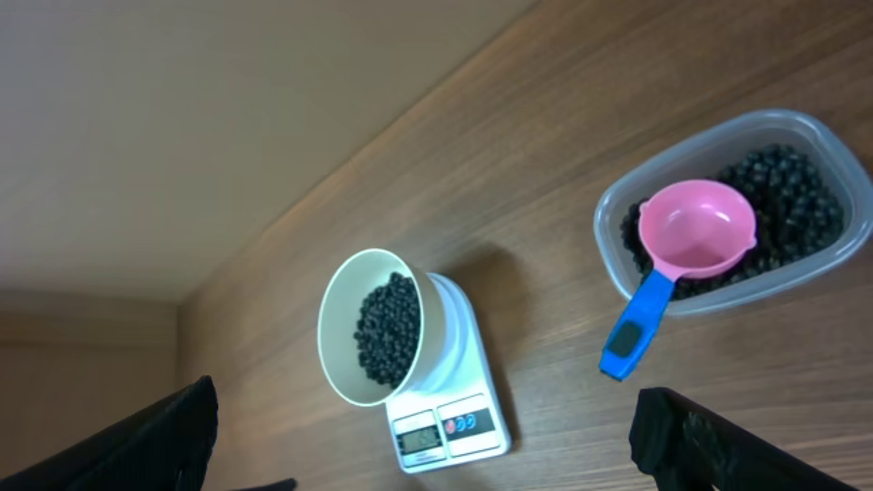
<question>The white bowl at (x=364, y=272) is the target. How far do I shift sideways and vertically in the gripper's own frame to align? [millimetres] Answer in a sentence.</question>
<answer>Aligning the claw with the white bowl at (x=364, y=272) in the tool frame takes 84 mm to the left and 181 mm down.</answer>
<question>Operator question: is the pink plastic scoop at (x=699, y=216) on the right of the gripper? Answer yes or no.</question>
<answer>Yes</answer>
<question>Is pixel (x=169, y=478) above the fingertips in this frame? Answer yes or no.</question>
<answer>No.</answer>
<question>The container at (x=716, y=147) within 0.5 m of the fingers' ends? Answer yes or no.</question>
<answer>Yes</answer>
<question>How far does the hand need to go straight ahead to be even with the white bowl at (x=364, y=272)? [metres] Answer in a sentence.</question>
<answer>Depth-wise, along the approach, the white bowl at (x=364, y=272) lies in front of the fingers by 0.401 m.</answer>
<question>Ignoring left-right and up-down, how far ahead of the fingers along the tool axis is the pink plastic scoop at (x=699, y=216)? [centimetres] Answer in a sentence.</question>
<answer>The along-axis distance from the fingertips to the pink plastic scoop at (x=699, y=216) works out to 24.6 cm.</answer>
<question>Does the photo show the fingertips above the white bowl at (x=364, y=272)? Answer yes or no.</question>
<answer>No.</answer>
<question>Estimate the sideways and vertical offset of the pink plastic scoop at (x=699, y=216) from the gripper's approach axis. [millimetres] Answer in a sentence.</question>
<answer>The alignment correction needed for the pink plastic scoop at (x=699, y=216) in the gripper frame is 203 mm to the right and 49 mm down.</answer>
